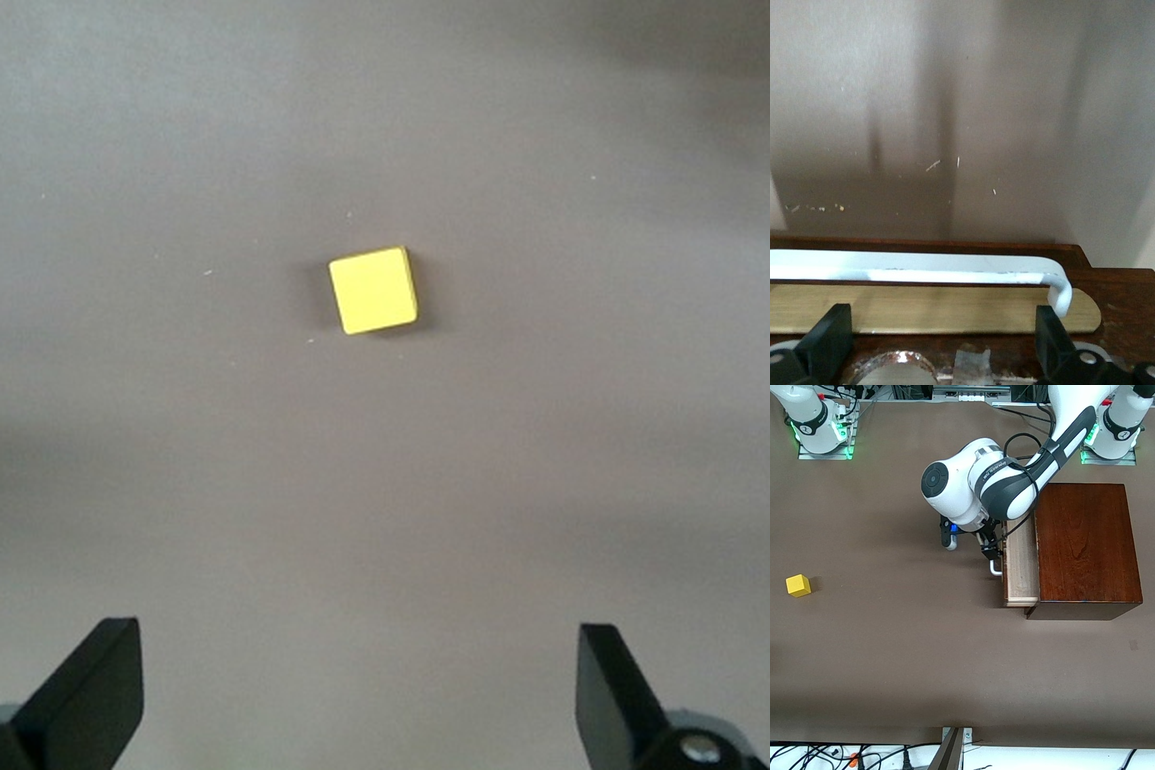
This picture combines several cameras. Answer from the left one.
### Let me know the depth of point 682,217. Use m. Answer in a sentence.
The z-distance from the camera to point 682,217 is 0.513 meters.

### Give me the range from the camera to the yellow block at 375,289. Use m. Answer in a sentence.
The camera is separated from the yellow block at 375,289 by 0.494 meters.

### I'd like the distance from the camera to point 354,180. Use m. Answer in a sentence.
Relative to the camera, point 354,180 sits at a depth of 0.525 meters.

